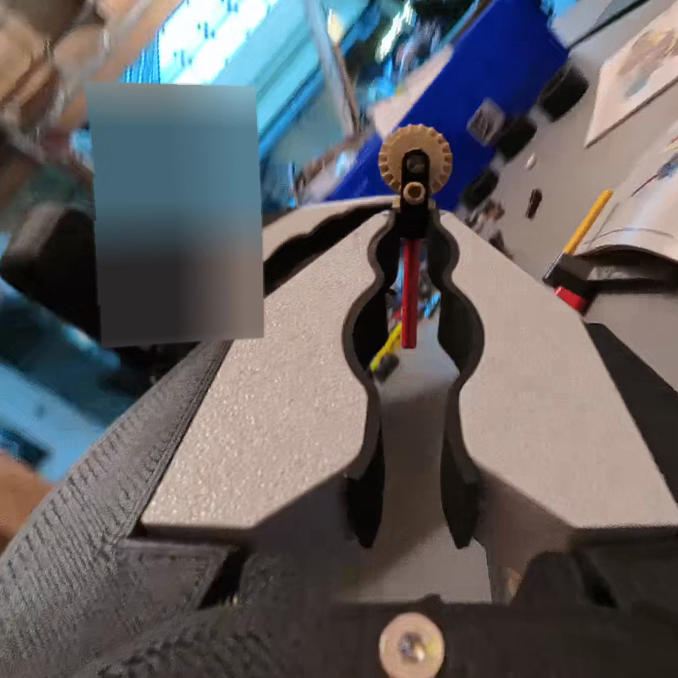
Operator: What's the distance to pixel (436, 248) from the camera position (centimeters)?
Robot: 12.1 centimeters
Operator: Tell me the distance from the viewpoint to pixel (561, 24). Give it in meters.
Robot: 0.720 meters
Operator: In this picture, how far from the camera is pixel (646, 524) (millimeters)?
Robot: 63 millimeters
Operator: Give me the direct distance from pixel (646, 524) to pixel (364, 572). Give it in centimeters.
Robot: 22.4 centimeters
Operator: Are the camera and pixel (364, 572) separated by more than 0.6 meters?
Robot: no
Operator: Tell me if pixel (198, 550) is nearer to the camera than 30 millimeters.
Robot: no
